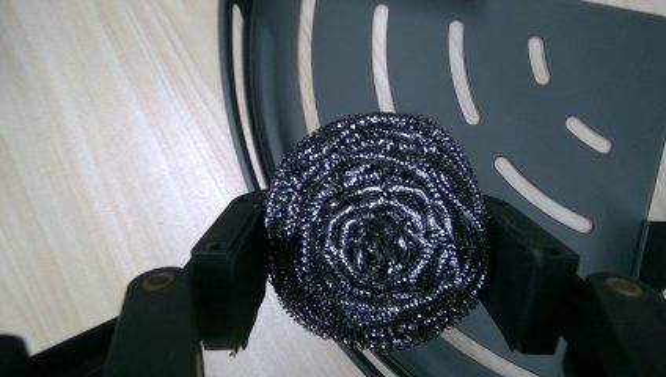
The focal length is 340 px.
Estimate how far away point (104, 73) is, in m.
0.197
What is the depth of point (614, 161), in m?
0.169
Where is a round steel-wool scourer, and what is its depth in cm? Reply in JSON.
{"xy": [377, 215], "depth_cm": 7.6}
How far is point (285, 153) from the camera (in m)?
0.182
